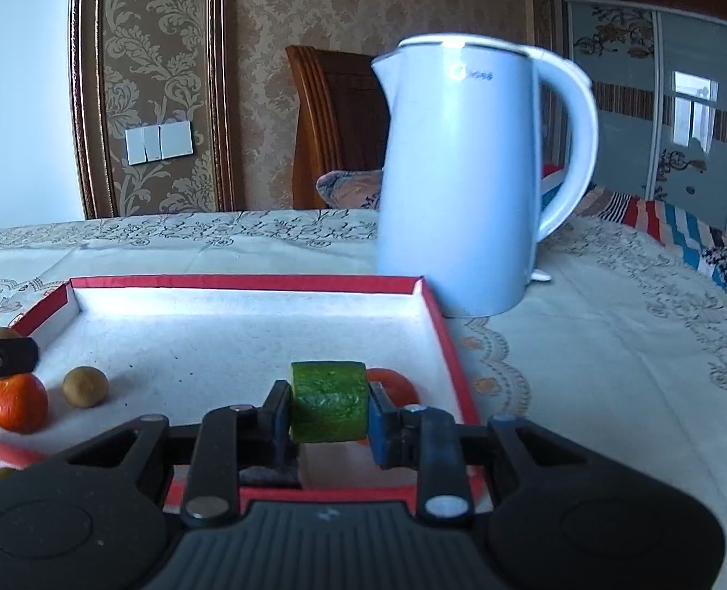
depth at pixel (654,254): 49.5 cm
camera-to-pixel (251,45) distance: 98.3 cm
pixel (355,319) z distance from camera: 31.4 cm
